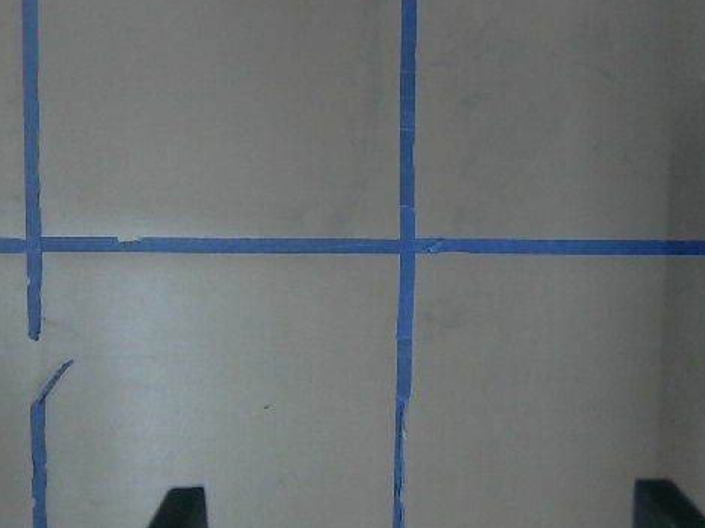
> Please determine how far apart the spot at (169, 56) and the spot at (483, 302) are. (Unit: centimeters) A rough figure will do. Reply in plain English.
The distance of the spot at (169, 56) from the spot at (483, 302) is about 26 cm.
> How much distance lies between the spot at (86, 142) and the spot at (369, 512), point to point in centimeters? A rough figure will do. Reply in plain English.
The distance of the spot at (86, 142) from the spot at (369, 512) is about 31 cm.
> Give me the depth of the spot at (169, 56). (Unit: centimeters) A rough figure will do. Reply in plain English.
The picture puts the spot at (169, 56) at a depth of 45 cm.
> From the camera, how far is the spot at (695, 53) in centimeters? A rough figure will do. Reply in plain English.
In this image, the depth of the spot at (695, 53) is roughly 45 cm.
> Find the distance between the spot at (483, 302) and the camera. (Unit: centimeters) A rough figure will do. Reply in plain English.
From where the picture was taken, the spot at (483, 302) is about 47 cm away.
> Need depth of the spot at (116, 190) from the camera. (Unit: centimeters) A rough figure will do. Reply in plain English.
Relative to the camera, the spot at (116, 190) sits at a depth of 46 cm.
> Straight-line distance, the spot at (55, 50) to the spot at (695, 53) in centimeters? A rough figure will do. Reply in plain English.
As the crow flies, the spot at (55, 50) to the spot at (695, 53) is 42 cm.
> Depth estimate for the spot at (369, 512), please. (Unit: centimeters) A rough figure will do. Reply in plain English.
The distance between the lens and the spot at (369, 512) is 49 cm.
